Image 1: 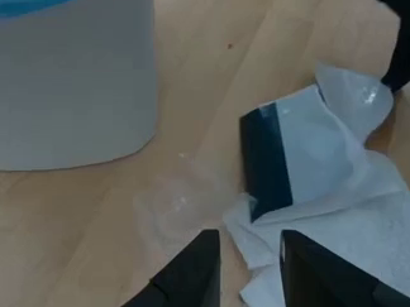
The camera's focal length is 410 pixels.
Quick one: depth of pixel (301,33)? 354mm
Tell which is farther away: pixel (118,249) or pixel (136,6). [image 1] pixel (118,249)
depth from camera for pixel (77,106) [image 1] 228mm
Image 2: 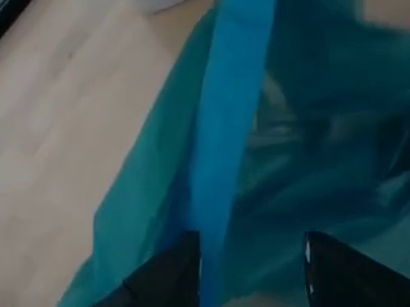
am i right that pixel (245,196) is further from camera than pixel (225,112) yep
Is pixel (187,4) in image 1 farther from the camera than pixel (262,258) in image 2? yep
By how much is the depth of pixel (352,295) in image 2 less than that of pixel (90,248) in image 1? 185mm
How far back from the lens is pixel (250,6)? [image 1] 370mm
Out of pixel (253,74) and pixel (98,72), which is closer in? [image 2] pixel (253,74)
